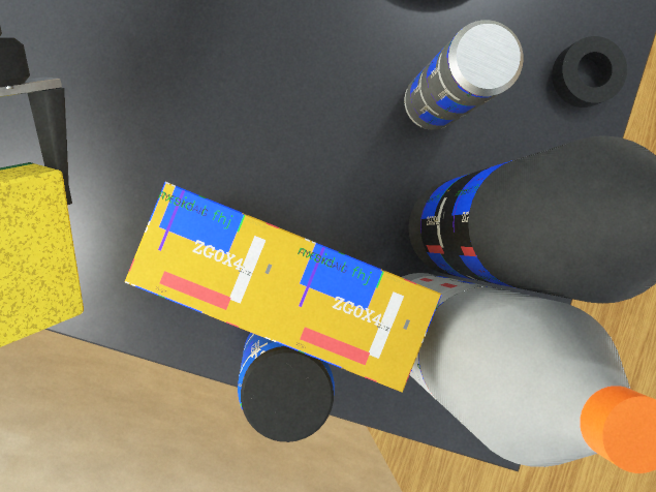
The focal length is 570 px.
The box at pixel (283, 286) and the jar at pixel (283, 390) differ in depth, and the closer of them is the box.
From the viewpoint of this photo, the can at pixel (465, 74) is sixteen inches away.
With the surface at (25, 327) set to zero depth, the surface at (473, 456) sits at seven inches.
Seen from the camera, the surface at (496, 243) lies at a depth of fourteen inches.
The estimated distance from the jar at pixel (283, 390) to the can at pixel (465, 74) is ten inches.
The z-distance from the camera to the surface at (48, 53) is twenty inches.
